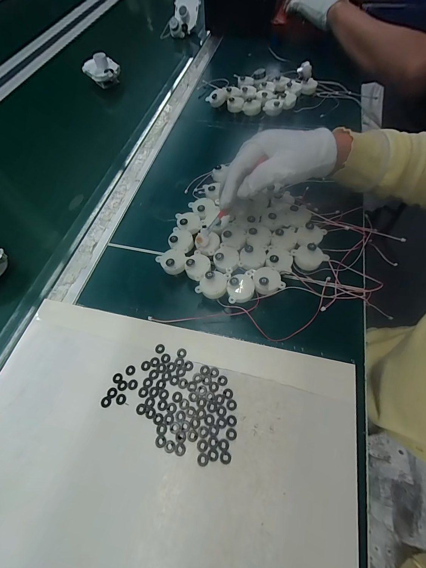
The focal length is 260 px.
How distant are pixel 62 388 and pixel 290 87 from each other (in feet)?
2.007

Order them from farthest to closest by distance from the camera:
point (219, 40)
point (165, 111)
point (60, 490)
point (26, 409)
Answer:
point (219, 40)
point (165, 111)
point (26, 409)
point (60, 490)

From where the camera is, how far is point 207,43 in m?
0.646

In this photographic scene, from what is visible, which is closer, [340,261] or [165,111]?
[340,261]

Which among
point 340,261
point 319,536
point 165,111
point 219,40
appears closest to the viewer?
point 319,536

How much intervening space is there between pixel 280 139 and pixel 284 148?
0.037 feet

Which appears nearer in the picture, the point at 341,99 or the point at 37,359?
the point at 37,359

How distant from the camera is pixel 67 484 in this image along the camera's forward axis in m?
0.244

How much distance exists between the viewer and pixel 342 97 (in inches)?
19.72

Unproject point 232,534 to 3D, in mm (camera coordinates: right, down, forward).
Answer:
(17, 210, 219)

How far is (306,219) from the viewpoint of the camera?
34.2 centimetres

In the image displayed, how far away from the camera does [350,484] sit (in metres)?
0.222

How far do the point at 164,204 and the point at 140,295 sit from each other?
0.525 feet

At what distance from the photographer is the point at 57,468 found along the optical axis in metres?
0.249

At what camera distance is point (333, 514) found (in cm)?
21.4

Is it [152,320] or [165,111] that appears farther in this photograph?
[165,111]

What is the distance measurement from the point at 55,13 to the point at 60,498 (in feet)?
5.872

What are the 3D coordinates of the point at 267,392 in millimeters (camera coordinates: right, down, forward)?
(57, 112, 270)

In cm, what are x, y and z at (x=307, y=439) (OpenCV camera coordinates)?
(8.9, 14.6, 24.5)

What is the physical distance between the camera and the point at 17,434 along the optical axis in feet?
0.862

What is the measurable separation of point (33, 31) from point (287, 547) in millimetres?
1866

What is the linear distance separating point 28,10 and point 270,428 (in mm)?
1774

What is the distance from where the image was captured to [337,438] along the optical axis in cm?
24.2
